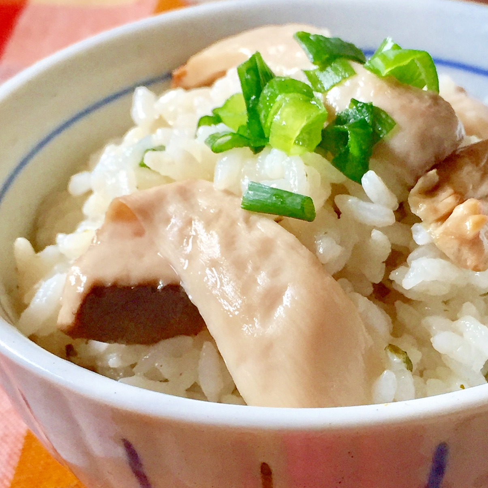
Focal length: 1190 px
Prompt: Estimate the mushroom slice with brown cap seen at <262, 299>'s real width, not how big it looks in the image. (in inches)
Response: 0.8 in.

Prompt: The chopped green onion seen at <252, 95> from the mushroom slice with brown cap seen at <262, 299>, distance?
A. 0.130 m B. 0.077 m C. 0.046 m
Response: C. 0.046 m

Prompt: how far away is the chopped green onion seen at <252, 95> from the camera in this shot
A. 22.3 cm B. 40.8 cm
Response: A. 22.3 cm

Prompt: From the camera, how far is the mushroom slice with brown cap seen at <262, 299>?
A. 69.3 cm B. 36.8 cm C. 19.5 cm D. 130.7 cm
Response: C. 19.5 cm

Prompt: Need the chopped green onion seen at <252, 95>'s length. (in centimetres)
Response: 1.8 cm.

